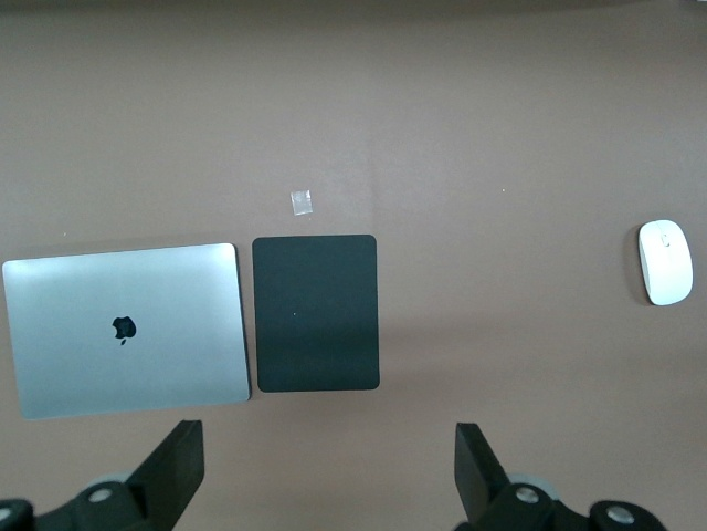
distance left right from fingers to the small pale scrap near (x=301, y=198)?
Roughly 6.3 cm to the left.

Teleop question: on the wrist feed, do I drive up or down to aim at the small pale scrap near (x=301, y=198)?
Up, as the camera sees it.

If we only count the gripper's forward direction, how far is the small pale scrap near (x=301, y=198) from the fingertips?
40.6 cm from the fingertips.

